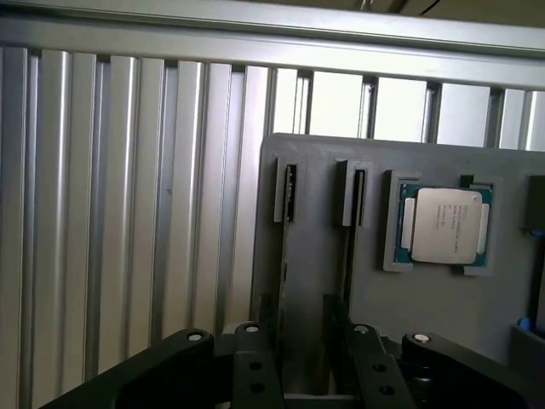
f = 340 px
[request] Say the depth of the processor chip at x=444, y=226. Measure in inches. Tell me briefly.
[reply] Around 7.4 in.
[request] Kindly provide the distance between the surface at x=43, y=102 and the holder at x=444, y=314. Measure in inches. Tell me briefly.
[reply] That's roughly 10.9 in.
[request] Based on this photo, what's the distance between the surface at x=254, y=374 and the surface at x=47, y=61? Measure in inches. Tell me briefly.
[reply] Straight line: 8.6 in.
